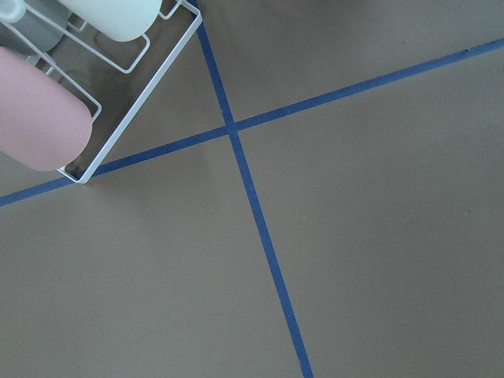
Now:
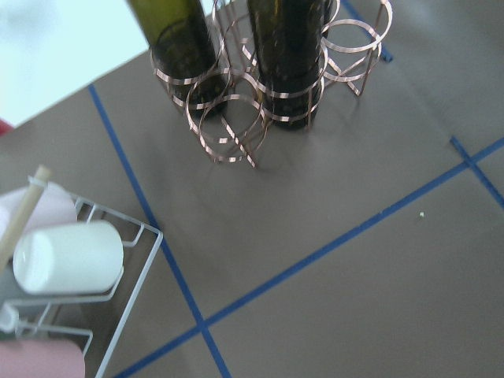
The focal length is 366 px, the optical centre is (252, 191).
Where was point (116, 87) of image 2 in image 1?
out of view
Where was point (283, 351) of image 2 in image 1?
[316, 173]
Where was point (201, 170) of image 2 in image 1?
out of view
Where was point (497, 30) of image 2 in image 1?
out of view
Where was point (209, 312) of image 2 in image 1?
[243, 115]
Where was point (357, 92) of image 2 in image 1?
out of view
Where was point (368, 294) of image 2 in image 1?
[427, 134]
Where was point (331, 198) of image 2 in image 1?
[416, 20]
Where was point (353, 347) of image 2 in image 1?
[395, 185]
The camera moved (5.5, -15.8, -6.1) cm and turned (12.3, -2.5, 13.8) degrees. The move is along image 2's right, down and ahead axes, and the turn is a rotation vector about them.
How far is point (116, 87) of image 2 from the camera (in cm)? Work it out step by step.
Match in image 1: out of view, so can't triangulate
Estimated depth ≈ 60.9 cm
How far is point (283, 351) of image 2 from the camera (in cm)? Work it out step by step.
Match in image 1: (316, 173)
Lens distortion: small
Without the rotation = (316, 173) rotated by (-12.3, 2.5, -13.8) degrees = (336, 234)
Shift in y = 234 - 351 = -117 px
Pixels from centre = 234 - 191 = 43 px
Depth = (focal length × move down - pixels from centre × move ahead) / shift = (366 × (-15.8) - 43 × (-6.1)) / (-117) = (-5782.8 - (-262.3)) / (-117) = -5520.5 / (-117) = 47.2 cm
